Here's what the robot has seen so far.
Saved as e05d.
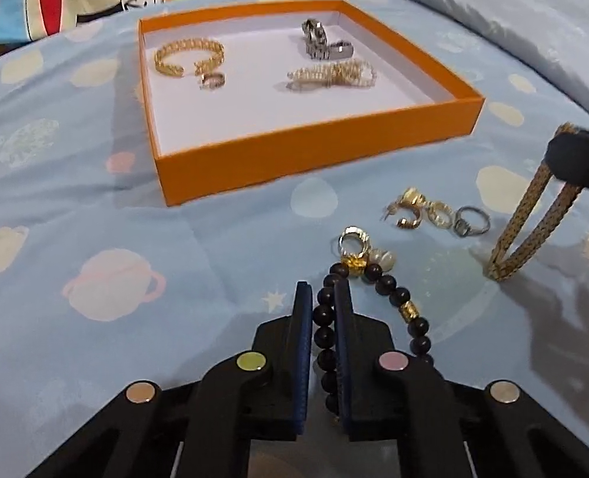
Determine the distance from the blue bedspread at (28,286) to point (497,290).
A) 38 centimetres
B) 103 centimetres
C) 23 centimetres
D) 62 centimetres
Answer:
C)
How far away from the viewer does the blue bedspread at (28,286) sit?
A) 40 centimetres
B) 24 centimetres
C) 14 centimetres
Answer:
C)
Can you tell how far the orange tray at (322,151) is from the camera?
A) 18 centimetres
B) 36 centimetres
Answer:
A)
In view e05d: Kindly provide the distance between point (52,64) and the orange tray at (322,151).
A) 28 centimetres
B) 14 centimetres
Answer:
A)
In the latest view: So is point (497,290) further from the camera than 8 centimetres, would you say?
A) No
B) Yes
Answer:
B)
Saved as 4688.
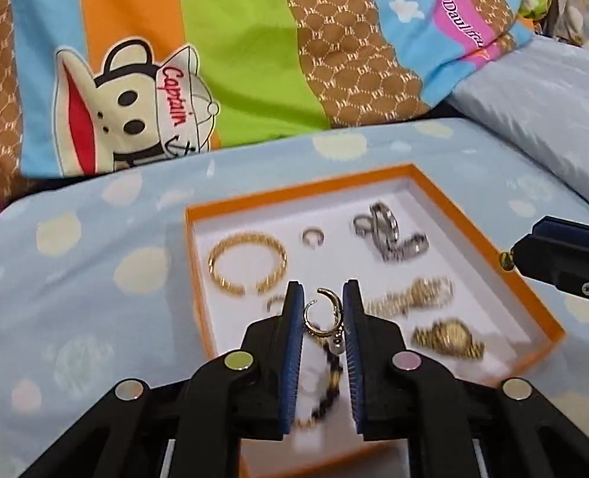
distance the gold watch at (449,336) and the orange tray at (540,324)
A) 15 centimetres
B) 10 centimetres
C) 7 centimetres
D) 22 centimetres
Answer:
C)
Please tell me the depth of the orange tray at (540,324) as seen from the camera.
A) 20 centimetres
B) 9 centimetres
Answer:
A)
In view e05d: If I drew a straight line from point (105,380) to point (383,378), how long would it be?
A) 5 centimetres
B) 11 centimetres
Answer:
B)
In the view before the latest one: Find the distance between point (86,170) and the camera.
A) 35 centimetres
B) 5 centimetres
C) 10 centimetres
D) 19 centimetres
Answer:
D)
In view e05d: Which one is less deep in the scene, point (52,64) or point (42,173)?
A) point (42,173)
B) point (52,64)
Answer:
A)
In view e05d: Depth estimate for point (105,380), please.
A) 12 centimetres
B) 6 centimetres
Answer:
A)
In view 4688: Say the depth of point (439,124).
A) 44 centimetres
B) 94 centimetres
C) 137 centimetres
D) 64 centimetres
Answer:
A)
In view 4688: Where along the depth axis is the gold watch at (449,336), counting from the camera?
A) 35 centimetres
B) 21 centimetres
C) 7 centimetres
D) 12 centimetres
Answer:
B)
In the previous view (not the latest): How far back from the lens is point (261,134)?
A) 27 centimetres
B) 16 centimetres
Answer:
B)
